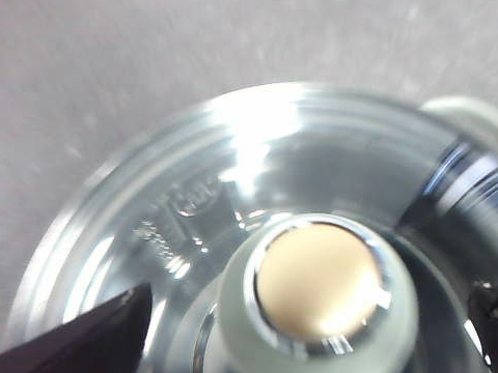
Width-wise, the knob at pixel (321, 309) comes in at 1.5 in.
